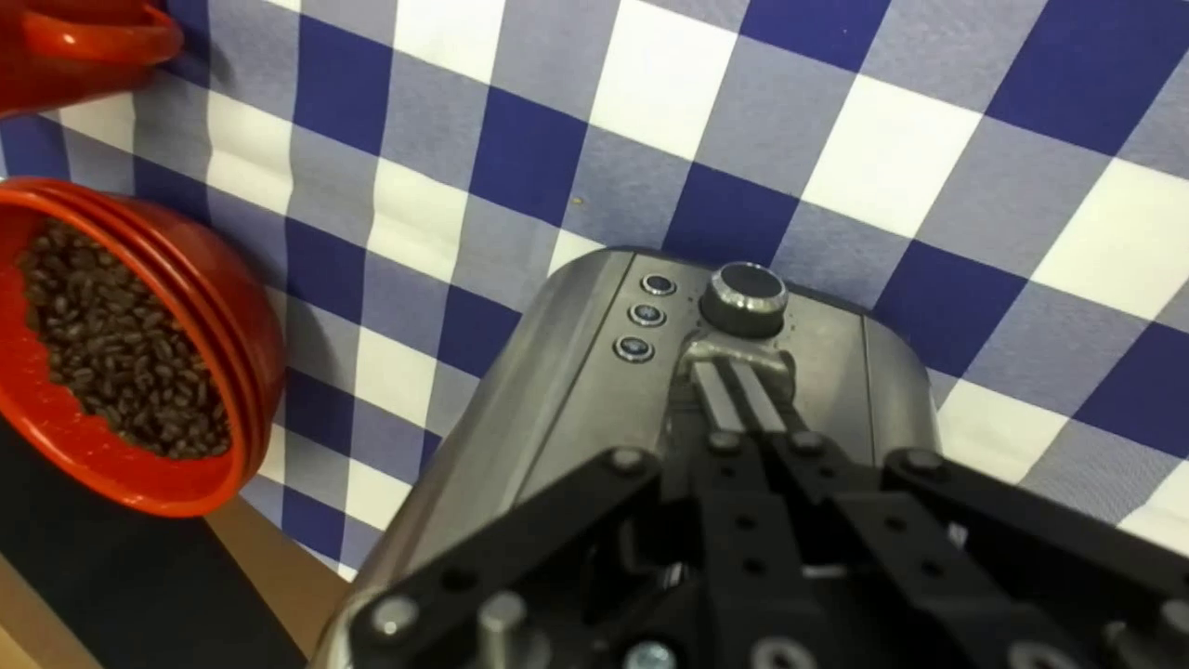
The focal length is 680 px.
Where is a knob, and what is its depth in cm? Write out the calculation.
Pixel: (743, 299)
Opposite edges: (707, 286), (784, 315)
Apparent span = √((784 − 707)² + (315 − 286)²) = 82 px
Real span ≈ 2.5 cm
Depth = focal length × real span ÷ apparent span = 680 × 2.5 ÷ 82 = 20.7 cm
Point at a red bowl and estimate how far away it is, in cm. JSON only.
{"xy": [242, 325], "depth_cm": 27.8}
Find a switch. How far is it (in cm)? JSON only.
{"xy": [747, 348], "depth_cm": 19.8}
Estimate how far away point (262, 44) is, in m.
0.274
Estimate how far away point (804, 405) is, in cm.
19.2
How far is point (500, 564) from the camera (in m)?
0.096
